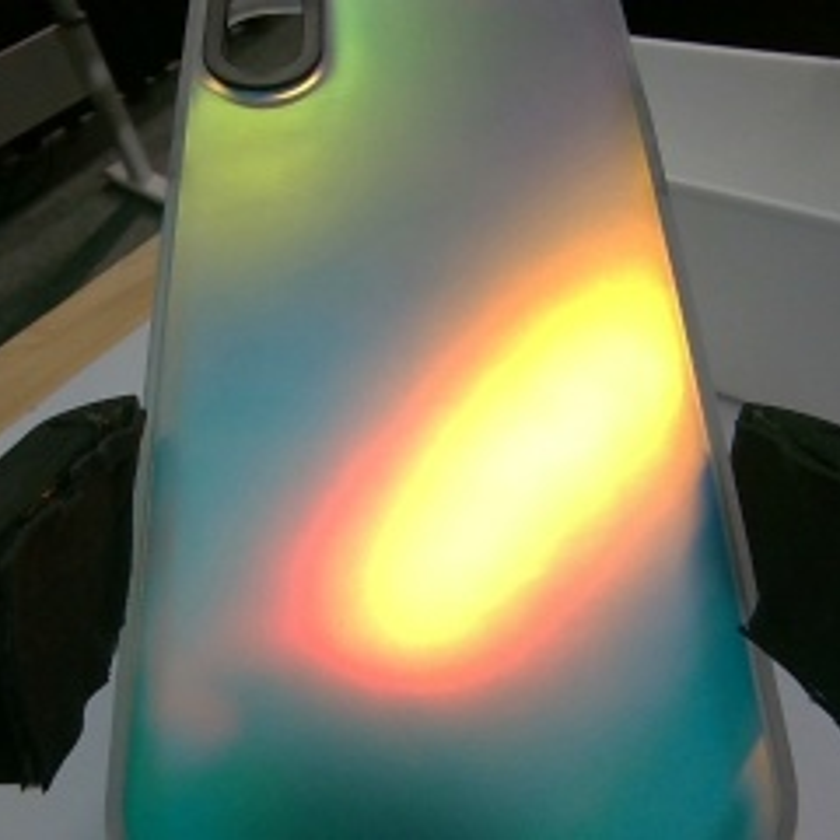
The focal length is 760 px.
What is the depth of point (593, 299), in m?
0.090
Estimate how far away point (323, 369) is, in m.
0.089
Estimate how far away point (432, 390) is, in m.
0.088
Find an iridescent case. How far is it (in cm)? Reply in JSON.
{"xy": [439, 656], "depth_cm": 8.1}
